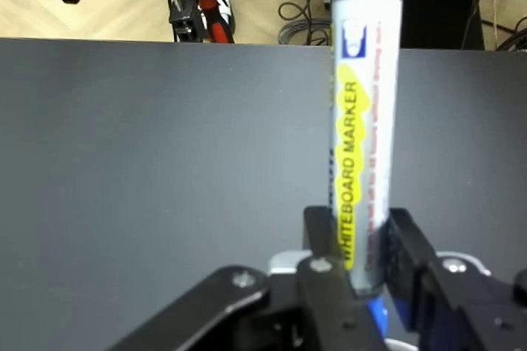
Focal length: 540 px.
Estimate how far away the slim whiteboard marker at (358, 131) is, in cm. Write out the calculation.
Actual size ≈ 1.7 cm
Endpoints: (332, 130), (393, 134)
Apparent size = √((393 - 332)² + (134 - 130)²) = 61 px
Distance from the camera = focal length · actual size / apparent size = 540 · 1.7 / 61 = 15.0 cm
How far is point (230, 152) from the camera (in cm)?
42.4
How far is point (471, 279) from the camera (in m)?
0.123
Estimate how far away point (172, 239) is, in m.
0.393
